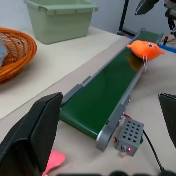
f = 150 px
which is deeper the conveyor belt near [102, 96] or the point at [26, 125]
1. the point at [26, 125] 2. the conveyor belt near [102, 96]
2. the conveyor belt near [102, 96]
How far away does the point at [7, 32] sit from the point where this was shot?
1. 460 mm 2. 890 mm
1. 460 mm
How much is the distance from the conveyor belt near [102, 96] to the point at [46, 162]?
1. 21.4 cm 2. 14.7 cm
1. 21.4 cm
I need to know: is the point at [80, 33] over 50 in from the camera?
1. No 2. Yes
1. No
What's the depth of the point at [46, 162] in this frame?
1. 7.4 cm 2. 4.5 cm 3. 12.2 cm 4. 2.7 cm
1. 7.4 cm
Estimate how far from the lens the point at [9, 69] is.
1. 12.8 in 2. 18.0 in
1. 12.8 in
